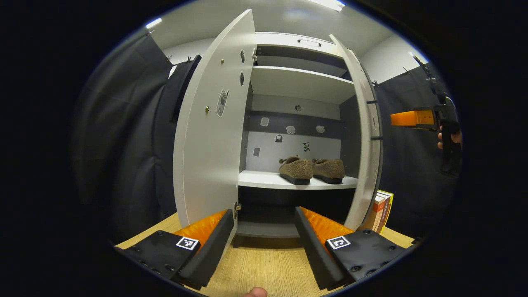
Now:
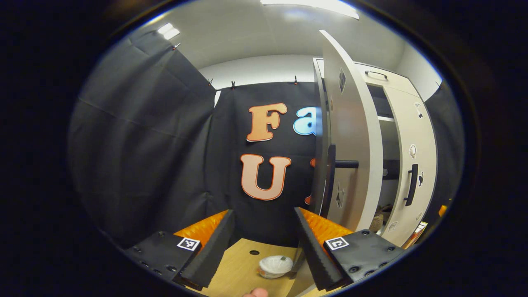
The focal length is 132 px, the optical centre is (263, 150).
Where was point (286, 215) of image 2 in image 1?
hidden
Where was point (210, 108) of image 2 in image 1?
[164, 79]
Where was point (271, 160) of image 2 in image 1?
hidden
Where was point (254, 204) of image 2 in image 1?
hidden
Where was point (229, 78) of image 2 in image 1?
[187, 53]
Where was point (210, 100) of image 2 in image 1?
[165, 72]
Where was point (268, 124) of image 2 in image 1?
hidden
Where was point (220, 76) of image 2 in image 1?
[180, 53]
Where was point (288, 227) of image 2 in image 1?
hidden
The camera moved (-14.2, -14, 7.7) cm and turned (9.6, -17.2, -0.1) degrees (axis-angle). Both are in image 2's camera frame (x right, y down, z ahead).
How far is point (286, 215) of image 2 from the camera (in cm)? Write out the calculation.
Same point in image 1: hidden, so can't triangulate
Estimated depth ≈ 76.6 cm
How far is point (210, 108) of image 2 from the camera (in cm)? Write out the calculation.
Same point in image 1: (164, 79)
Lens distortion: too large to triangulate
Estimated depth ≈ 90.8 cm
